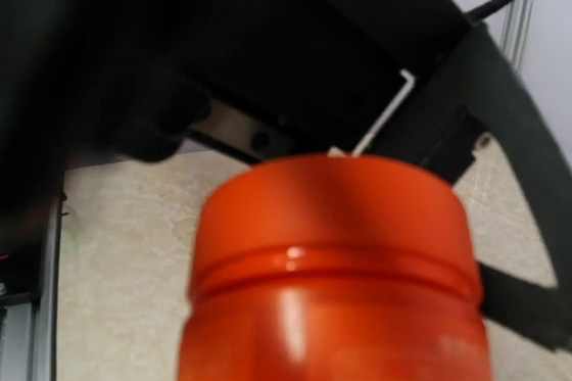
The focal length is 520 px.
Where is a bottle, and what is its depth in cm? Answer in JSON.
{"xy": [334, 360], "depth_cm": 6.0}
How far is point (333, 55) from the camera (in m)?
0.112
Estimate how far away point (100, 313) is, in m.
0.424
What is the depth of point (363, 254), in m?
0.067
